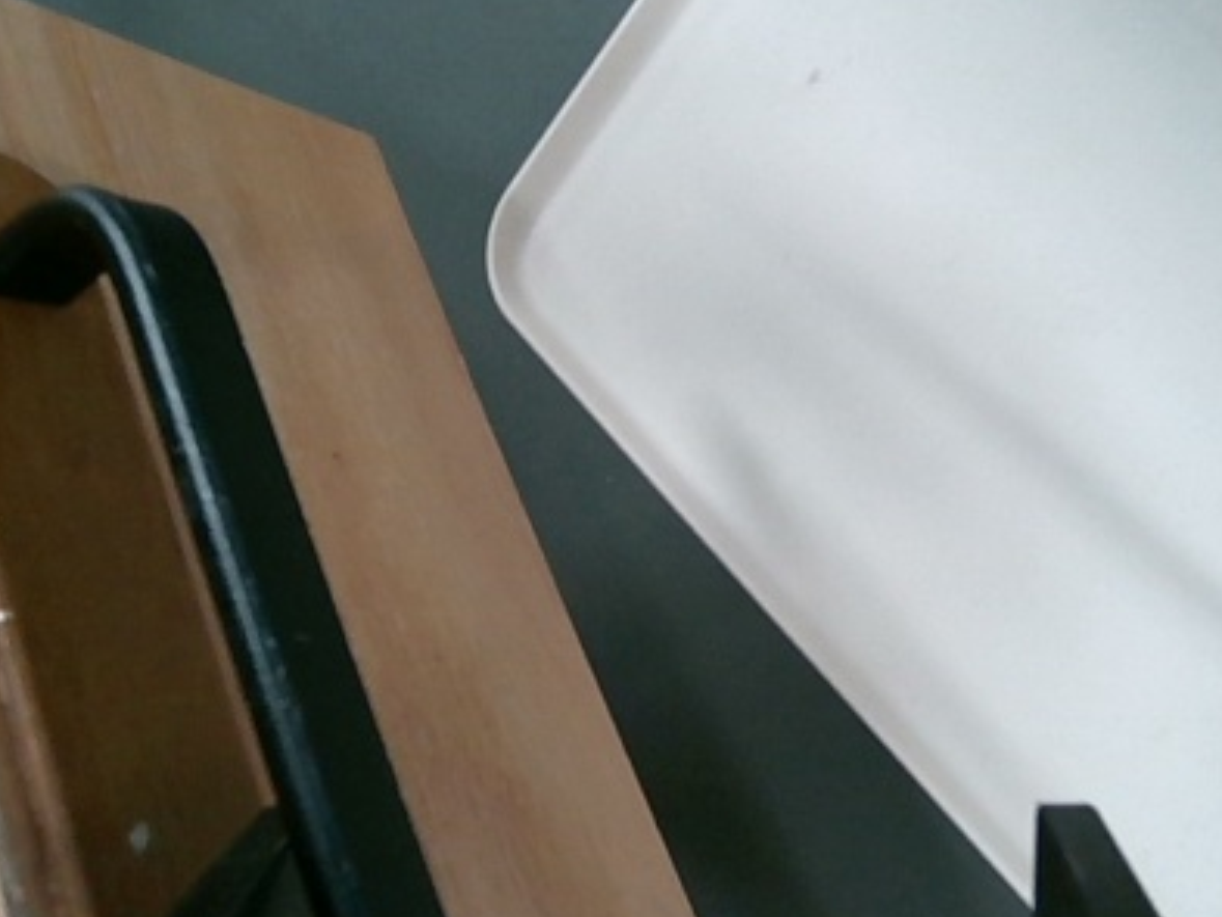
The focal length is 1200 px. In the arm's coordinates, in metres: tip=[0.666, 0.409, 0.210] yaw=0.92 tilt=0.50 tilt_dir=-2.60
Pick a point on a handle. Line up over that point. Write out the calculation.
Handle: at (247, 570)
Spot straight below the gripper: (1064, 621)
Error right in the image ≈ -0.029 m
Error up in the image ≈ 0.035 m
Image right, in the arm's axes = (cos(yaw), sin(yaw)) = (cos(0.92), sin(0.92)) = (0.606, 0.796)
Image up, in the arm's axes = (-sin(yaw), cos(yaw)) = (-0.796, 0.606)
Move = error right · image right + error up · image up = -0.029 · (0.606, 0.796) + 0.035 · (-0.796, 0.606) = (-0.045, -0.002) m
Target = tip + move = (0.666, 0.409) + (-0.045, -0.002) = (0.621, 0.407) m
Distance to move = √((-0.045)² + (-0.002)²) = 0.045 m
Already lined up (within 0.02 m)? 0.045 ≥ 0.02, so no
